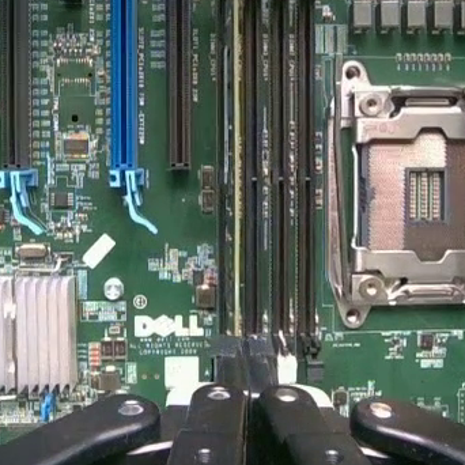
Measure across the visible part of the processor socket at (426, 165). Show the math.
Real span ≈ 8.4 cm
Opposite edges: (426, 87), (426, 303)
Span in pixels = 303 - 87 = 216 px
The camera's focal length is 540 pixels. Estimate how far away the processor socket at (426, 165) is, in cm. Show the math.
Depth = focal length * real span / span in pixels = 540 * 8.4 / 216 = 21.0 cm
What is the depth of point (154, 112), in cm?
20.7
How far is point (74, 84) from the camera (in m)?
0.21
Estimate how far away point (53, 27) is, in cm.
20.6
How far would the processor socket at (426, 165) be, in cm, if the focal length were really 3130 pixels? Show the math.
Depth = focal length * real span / span in pixels = 3130 * 8.4 / 216 = 121.7 cm
